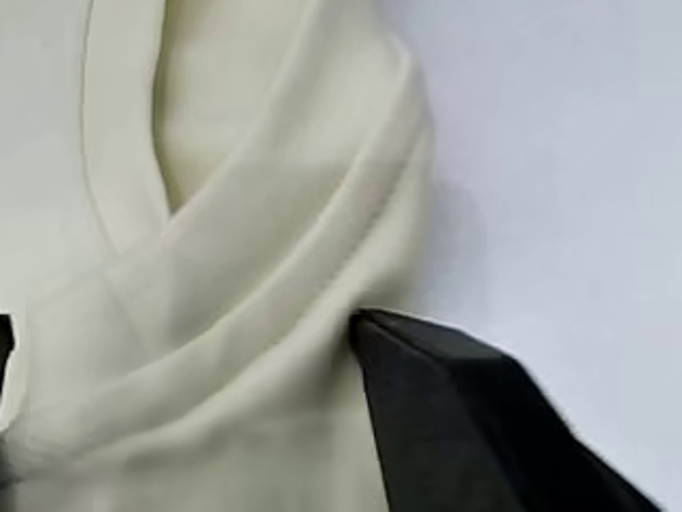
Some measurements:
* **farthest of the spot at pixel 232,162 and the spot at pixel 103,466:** The spot at pixel 232,162.
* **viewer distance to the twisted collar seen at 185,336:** 95 mm.
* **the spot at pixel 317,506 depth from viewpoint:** 87 mm.
